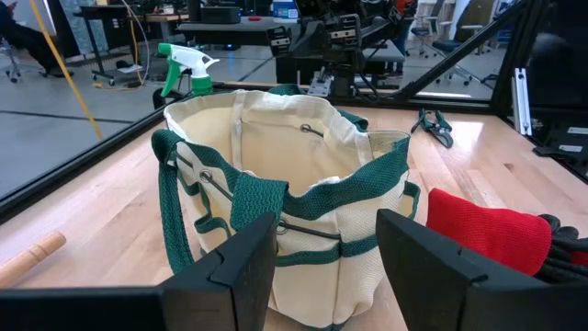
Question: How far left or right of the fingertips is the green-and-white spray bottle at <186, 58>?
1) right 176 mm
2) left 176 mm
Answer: 2) left 176 mm

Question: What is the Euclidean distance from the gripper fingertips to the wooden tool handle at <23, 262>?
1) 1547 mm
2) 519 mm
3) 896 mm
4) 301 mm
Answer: 4) 301 mm

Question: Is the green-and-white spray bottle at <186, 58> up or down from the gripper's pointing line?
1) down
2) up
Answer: 2) up

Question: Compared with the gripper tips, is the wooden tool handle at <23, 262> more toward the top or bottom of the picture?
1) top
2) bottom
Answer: 2) bottom

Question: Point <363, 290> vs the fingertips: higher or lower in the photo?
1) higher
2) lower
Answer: 2) lower

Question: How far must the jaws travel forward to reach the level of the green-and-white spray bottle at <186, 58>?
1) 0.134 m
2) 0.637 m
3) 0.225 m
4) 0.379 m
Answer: 4) 0.379 m

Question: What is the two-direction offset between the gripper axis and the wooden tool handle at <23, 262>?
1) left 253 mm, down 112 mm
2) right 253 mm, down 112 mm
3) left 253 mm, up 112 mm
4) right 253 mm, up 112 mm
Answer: 1) left 253 mm, down 112 mm

